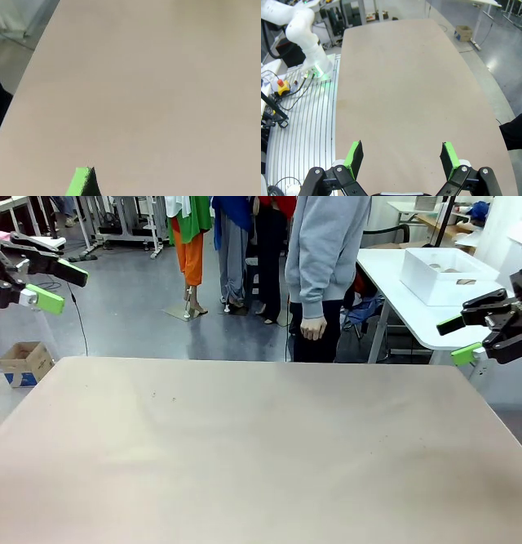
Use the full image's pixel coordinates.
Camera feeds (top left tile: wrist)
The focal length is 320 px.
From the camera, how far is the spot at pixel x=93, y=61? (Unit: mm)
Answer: 741
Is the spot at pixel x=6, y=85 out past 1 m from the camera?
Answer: Yep.
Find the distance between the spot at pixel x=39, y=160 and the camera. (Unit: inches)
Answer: 23.8
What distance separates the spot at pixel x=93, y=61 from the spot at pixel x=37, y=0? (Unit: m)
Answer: 1.871
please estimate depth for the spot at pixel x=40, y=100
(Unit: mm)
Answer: 697
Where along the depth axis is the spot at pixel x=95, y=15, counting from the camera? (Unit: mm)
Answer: 847
